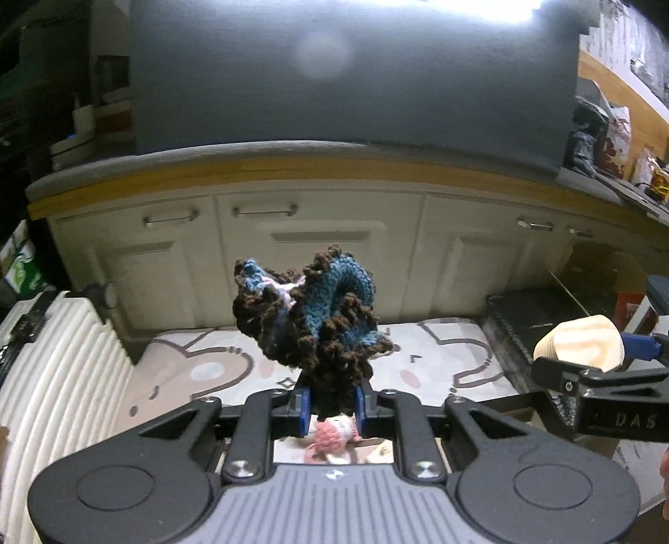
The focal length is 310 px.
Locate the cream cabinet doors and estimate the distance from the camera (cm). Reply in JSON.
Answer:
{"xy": [296, 252], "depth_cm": 54.6}

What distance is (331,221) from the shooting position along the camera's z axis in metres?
0.514

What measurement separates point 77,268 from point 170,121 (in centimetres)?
36.4

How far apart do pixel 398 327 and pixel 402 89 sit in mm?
459

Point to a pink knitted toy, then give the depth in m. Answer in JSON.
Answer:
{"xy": [333, 434], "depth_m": 0.409}

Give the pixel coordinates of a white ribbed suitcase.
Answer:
(49, 377)

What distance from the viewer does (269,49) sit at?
0.287m

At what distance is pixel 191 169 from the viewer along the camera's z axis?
38.4 cm

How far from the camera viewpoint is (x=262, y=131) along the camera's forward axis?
365 mm

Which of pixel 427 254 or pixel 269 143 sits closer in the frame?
pixel 269 143

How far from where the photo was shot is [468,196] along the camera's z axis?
500mm

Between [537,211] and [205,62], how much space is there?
0.640 m

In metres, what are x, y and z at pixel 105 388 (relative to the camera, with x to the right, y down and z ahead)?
(-0.394, 0.124, 0.427)

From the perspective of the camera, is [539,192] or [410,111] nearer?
[410,111]

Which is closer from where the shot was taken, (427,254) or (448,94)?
(448,94)

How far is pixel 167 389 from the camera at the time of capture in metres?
0.499

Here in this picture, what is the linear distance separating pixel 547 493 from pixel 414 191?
20.05 inches

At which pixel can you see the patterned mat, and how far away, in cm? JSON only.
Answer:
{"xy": [201, 377], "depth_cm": 52.5}

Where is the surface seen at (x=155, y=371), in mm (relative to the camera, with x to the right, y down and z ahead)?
(-342, 106, 528)

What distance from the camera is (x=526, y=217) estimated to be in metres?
0.541

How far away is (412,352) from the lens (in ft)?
1.994
